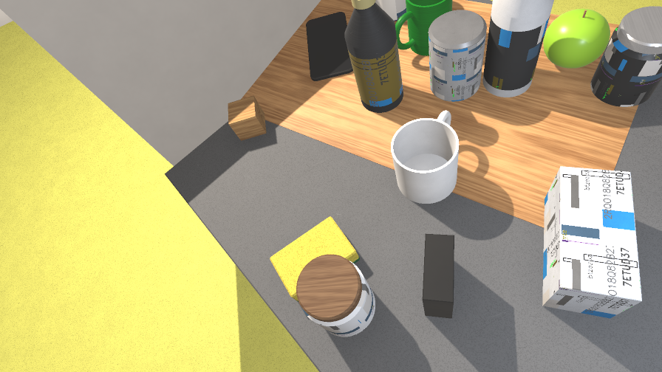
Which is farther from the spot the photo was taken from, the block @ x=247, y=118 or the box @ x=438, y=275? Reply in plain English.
Ranking the block @ x=247, y=118 and the box @ x=438, y=275 by depth, the farther comes out as the block.
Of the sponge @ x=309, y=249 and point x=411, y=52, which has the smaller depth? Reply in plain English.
Comparing how far the sponge @ x=309, y=249 and point x=411, y=52 are from the camera, the nearer is the sponge @ x=309, y=249.
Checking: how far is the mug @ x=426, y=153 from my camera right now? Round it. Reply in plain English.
The camera is separated from the mug @ x=426, y=153 by 22 in.
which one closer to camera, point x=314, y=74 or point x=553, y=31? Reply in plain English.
Out of point x=314, y=74 and point x=553, y=31, closest to the camera is point x=553, y=31.
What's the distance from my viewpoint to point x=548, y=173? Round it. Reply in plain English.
The camera is separated from point x=548, y=173 by 20 in.
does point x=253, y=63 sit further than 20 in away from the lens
Yes
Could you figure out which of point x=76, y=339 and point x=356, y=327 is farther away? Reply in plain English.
Of point x=76, y=339 and point x=356, y=327, the more remote from the camera is point x=76, y=339.
